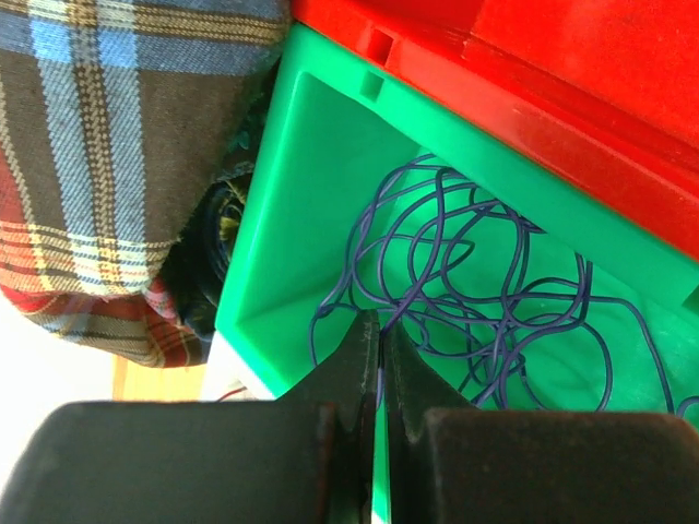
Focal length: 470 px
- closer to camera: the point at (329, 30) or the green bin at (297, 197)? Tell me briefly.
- It's the point at (329, 30).
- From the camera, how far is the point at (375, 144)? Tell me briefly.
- Approximately 175 millimetres.
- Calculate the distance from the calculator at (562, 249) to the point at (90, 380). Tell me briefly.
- I can't find the calculator in this picture.
